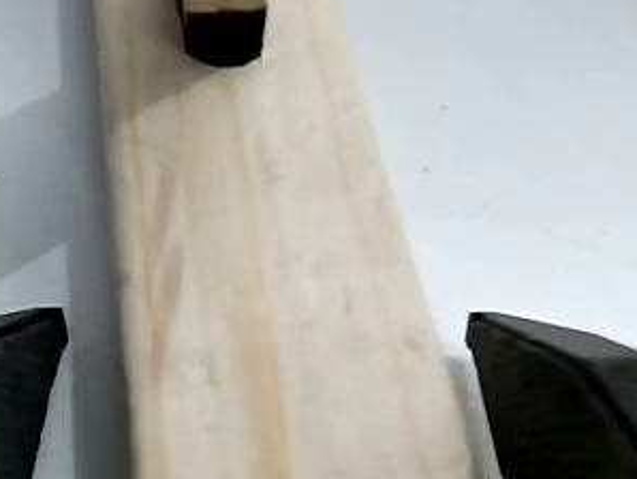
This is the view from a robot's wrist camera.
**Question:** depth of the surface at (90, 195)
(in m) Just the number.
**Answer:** 0.11

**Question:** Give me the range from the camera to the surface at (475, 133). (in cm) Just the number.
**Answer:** 12

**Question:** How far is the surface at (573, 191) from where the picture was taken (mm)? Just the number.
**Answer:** 119

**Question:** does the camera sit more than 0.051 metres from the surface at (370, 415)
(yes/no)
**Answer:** Yes.

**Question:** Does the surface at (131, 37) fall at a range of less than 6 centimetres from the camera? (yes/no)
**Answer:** No.

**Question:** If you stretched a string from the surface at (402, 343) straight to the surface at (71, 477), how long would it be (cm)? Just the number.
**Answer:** 5

